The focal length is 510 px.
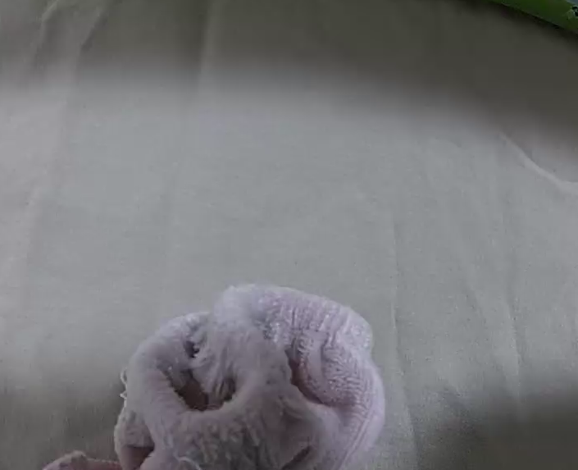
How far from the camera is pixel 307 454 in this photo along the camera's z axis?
0.266 feet

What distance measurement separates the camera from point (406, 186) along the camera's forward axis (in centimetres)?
14.6

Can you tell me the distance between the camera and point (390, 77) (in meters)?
0.157

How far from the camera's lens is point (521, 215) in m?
0.150

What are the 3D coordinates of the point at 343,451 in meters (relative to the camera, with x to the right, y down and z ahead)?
(0.010, 0.038, 0.083)

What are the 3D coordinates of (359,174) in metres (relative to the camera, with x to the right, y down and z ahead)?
(0.020, -0.018, 0.145)

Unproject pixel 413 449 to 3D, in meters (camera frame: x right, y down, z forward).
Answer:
(0.036, 0.057, 0.127)

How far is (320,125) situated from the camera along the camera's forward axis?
148 millimetres

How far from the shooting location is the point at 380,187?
14.5 cm

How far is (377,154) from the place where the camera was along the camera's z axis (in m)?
0.148

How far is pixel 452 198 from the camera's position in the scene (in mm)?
147

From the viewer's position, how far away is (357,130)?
149mm
